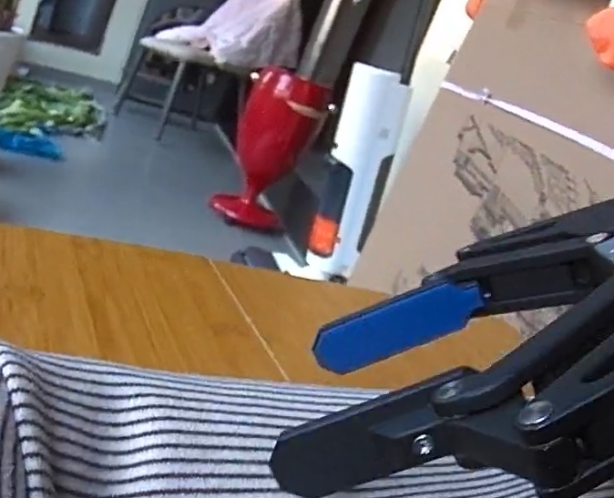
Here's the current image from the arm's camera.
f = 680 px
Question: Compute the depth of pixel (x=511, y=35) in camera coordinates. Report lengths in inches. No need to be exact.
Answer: 35

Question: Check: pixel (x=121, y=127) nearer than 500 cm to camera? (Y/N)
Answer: Y

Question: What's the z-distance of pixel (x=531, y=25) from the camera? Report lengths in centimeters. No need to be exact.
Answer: 84

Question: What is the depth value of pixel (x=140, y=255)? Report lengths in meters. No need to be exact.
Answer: 0.39

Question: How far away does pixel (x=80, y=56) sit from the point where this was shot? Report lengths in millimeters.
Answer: 3619

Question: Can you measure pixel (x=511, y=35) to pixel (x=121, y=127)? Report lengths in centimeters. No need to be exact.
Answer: 242

